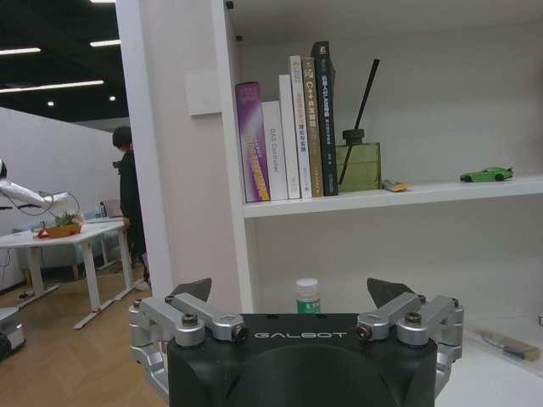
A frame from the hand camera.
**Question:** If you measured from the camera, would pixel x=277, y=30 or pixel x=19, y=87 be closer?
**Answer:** pixel x=277, y=30

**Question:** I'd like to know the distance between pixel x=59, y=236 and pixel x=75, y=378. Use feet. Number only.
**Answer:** 4.2

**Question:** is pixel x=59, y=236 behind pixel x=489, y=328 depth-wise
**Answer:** Yep.

